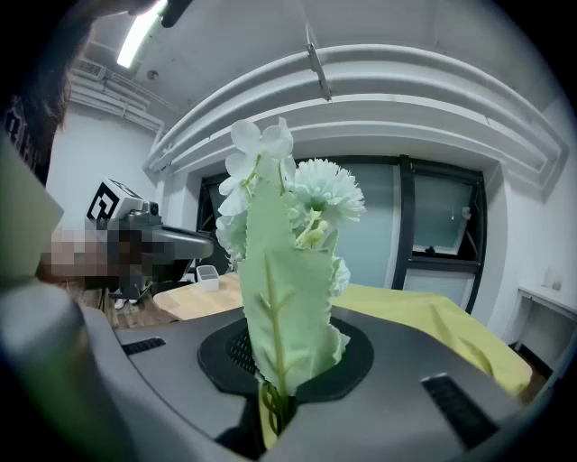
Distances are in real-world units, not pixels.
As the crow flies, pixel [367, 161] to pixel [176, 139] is 202 cm.
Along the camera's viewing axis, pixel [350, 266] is 114 cm out.
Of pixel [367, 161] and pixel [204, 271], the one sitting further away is pixel [367, 161].
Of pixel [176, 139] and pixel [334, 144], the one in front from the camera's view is pixel [334, 144].
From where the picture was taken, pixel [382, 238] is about 103 cm away.
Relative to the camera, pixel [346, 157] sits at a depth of 109 cm.
